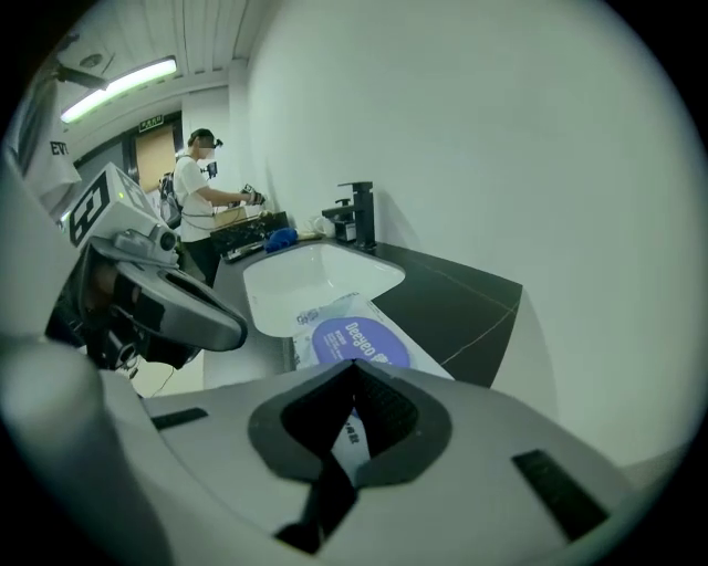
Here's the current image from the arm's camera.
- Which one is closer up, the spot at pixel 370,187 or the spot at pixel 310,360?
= spot at pixel 310,360
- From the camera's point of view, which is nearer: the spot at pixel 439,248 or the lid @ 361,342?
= lid @ 361,342
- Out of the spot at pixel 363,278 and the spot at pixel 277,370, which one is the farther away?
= spot at pixel 363,278
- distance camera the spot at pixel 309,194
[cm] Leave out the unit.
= 72.7
